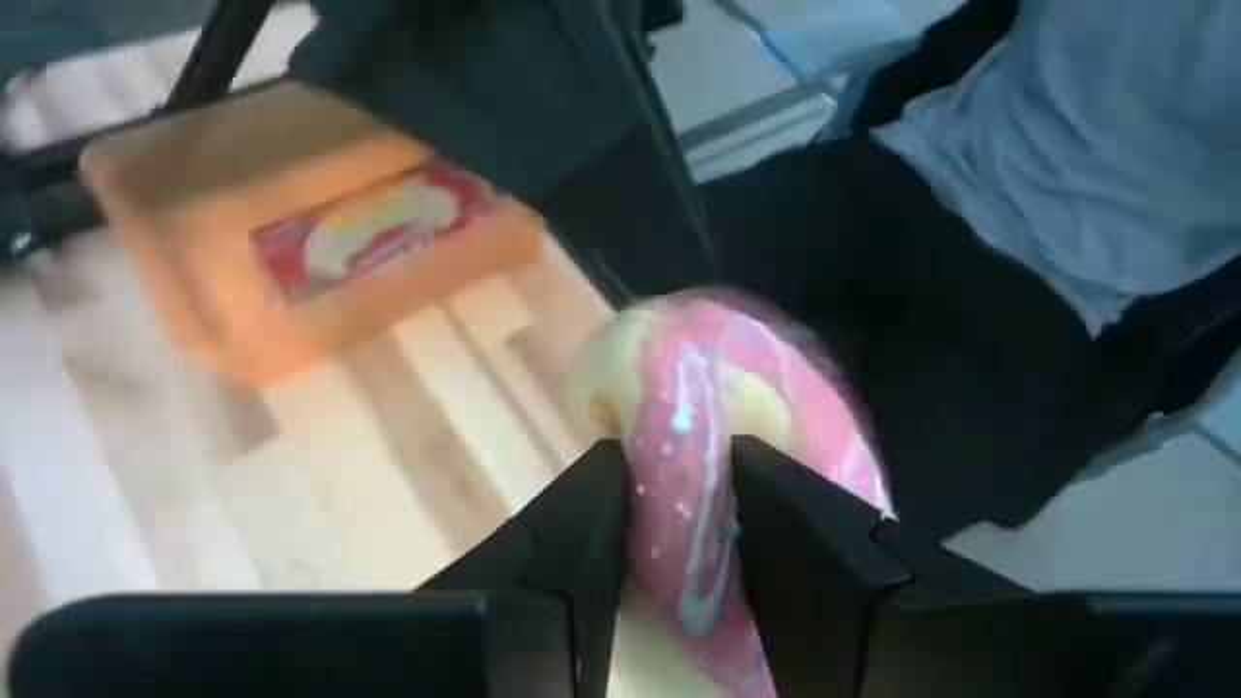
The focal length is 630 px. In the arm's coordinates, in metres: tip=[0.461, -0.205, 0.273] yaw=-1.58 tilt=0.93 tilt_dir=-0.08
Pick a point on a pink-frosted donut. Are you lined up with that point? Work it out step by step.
Pink-frosted donut: at (700, 371)
Going straight down, the gripper lands at: (682, 464)
Error right in the image ≈ 0.001 m
Error up in the image ≈ 0.011 m
Image right, in the arm's axes = (cos(yaw), sin(yaw)) = (cos(-1.58), sin(-1.58)) = (-0.009, -1.000)
Image up, in the arm's axes = (-sin(yaw), cos(yaw)) = (1.000, -0.009)
Move = error right × image right + error up × image up = 0.001 × (-0.009, -1.000) + 0.011 × (1.000, -0.009) = (0.011, -0.001) m
Goal = tip + move = (0.461, -0.205) + (0.011, -0.001) = (0.472, -0.206) m
Length of the move = √(0.011² + (-0.001)²) = 0.011 m
Lined up (within 0.02 m)? 0.011 < 0.02, so yes
